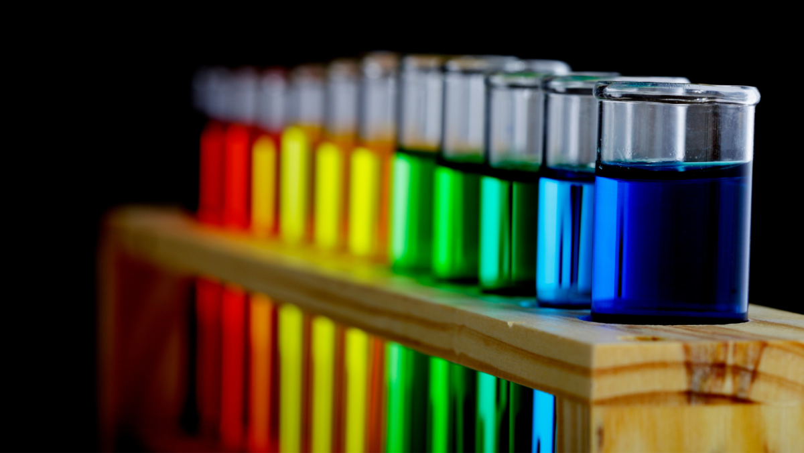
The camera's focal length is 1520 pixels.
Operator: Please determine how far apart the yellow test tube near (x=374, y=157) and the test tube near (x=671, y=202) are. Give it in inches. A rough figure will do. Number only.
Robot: 3
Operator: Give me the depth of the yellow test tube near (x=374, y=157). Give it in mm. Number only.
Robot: 248
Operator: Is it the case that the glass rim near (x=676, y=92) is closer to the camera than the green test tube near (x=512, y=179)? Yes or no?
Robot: yes
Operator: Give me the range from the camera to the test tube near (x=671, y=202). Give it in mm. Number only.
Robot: 178
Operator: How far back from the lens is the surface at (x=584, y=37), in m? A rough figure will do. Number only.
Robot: 0.26
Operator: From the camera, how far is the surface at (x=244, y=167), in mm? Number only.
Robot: 293
